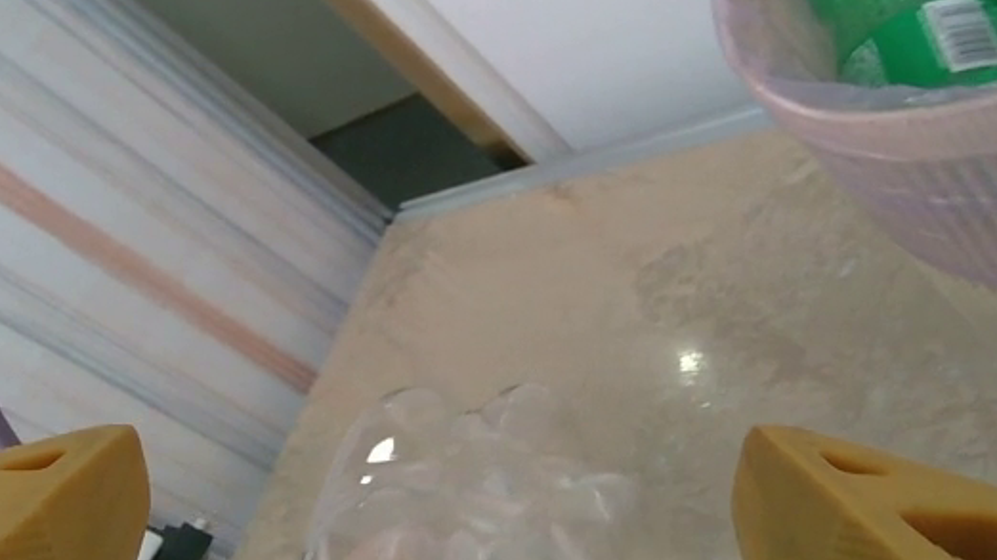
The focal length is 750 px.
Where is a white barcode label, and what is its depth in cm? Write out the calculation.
Position in the image: (967, 41)
Opposite edges: (938, 47), (990, 22)
Apparent span = sqrt((990 - 938)^2 + (47 - 22)^2) = 58 px
True span ≈ 2.0 cm
Depth = focal length * true span / apparent span = 750 * 2.0 / 58 = 25.9 cm
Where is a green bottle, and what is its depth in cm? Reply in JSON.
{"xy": [908, 0], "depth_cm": 27.5}
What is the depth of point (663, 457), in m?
0.527
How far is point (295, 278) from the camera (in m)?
1.019
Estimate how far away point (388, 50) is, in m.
0.914
